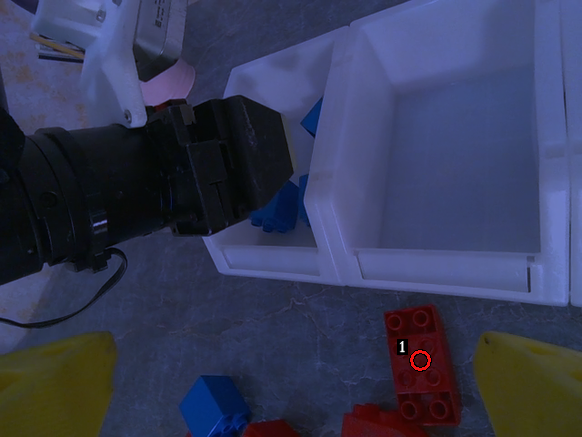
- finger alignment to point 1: 7.2 cm to the right and 9.2 cm down
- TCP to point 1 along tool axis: 7.9 cm
